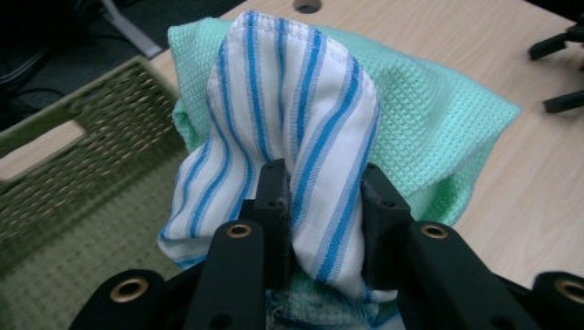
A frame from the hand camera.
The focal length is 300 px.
distance from camera to point (405, 168)? Answer in a sentence. Point (405, 168) lies at roughly 10.3 cm from the camera.
Compute the depth of the striped cloth at (289, 117) in camera coordinates. Answer in a sentence. The striped cloth at (289, 117) appears at a camera distance of 9.4 cm.
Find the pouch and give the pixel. I can't tell, because I don't see any pouch.
Point (265, 55) vs point (524, 204): is the first one farther from the camera? no
